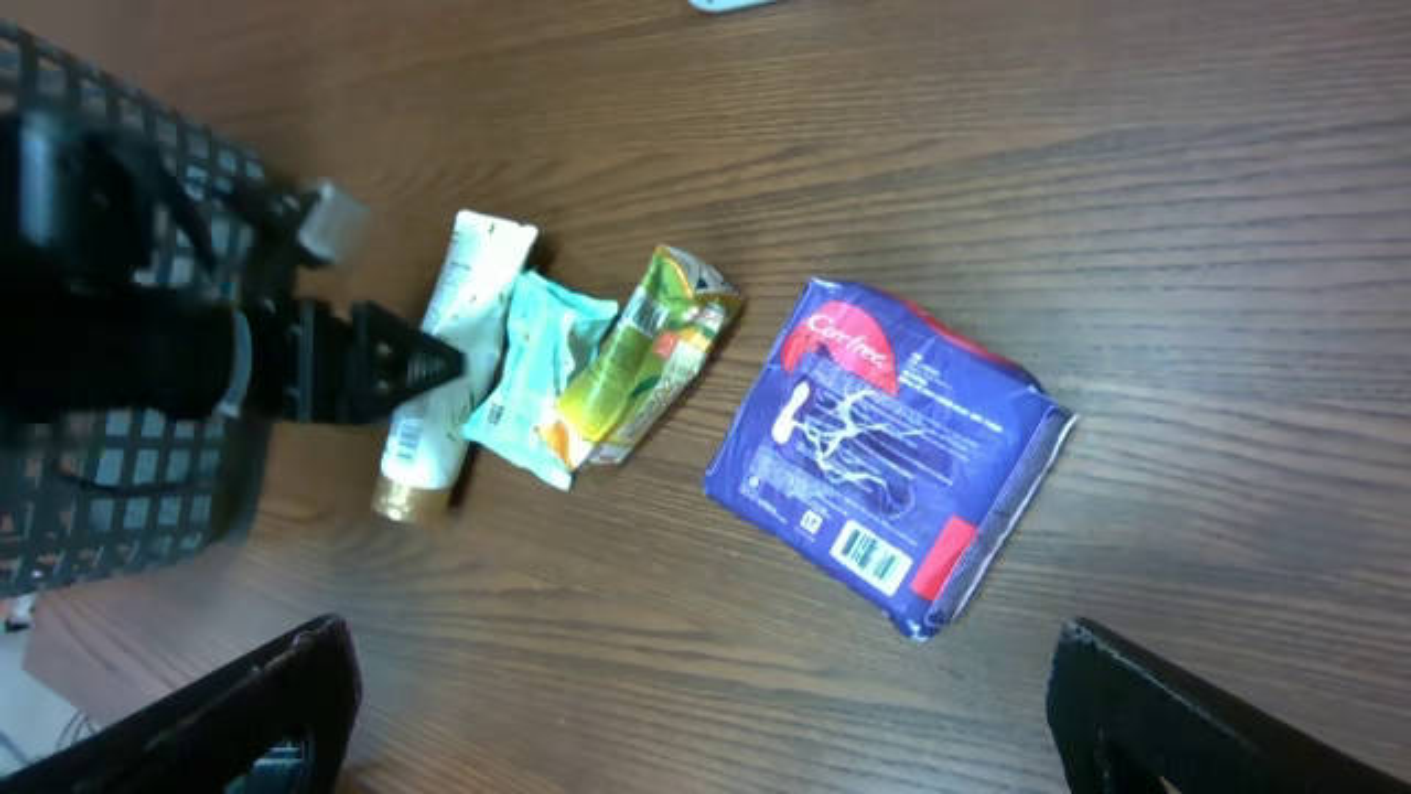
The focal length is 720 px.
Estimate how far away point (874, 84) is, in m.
0.396
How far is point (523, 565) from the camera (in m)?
0.473
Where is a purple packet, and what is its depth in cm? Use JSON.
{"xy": [898, 431], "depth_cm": 31.2}
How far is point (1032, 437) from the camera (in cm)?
29.1
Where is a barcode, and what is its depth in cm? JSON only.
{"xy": [865, 552], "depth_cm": 31.3}
